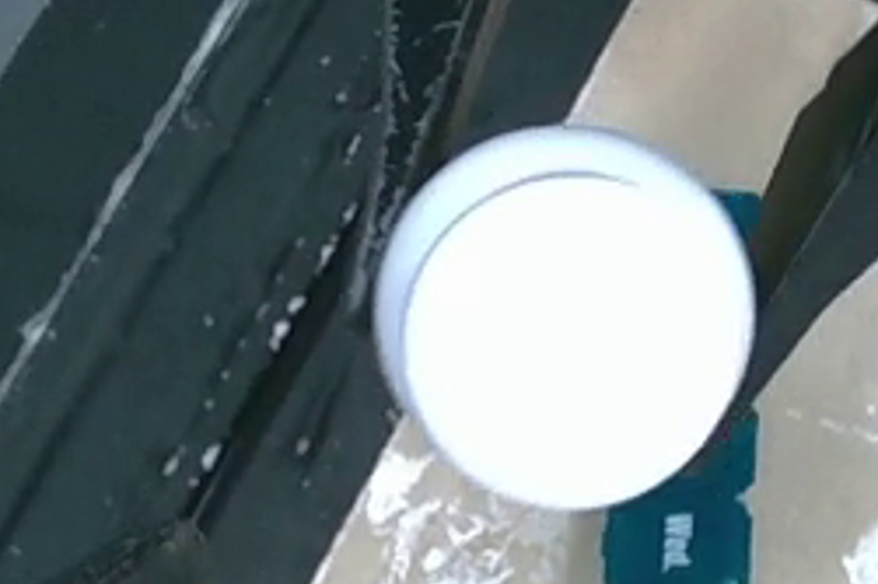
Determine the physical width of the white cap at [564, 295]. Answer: Roughly 4.4 centimeters.
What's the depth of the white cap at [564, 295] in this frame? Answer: Roughly 15.6 centimeters.
